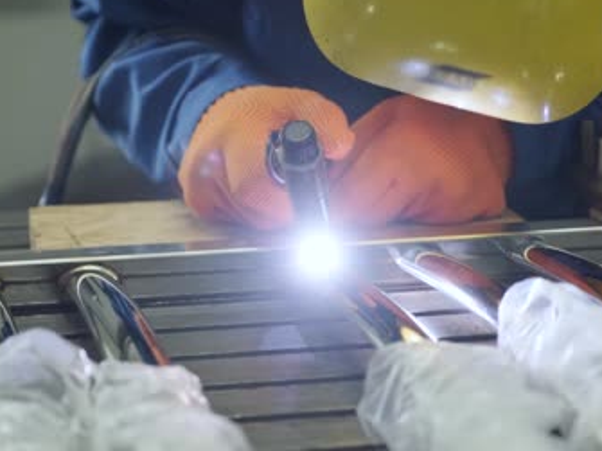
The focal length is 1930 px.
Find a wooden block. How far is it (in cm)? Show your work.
Pixel: (146, 227)
Endpoints: (31, 227), (520, 220)
Apparent size = √((520 − 31)² + (227 − 220)²) = 489 px
Actual size ≈ 37.0 cm
Distance from the camera = focal length × actual size / apparent size = 1930 × 37.0 / 489 = 146.0 cm
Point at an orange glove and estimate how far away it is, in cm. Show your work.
Pixel: (243, 153)
Endpoints: (187, 203), (324, 97)
Apparent size = √((324 − 187)² + (203 − 97)²) = 173 px
Actual size ≈ 12.6 cm
Distance from the camera = focal length × actual size / apparent size = 1930 × 12.6 / 173 = 140.6 cm
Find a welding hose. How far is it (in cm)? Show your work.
Pixel: (76, 128)
Endpoints: (40, 205), (139, 35)
Apparent size = √((139 − 40)² + (205 − 35)²) = 197 px
Actual size ≈ 18.0 cm
Distance from the camera = focal length × actual size / apparent size = 1930 × 18.0 / 197 = 176.3 cm
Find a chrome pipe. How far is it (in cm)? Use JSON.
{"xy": [583, 275], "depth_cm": 127.0}
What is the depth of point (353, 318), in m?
1.24
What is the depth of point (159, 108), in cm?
161.6
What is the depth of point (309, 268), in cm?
132.3
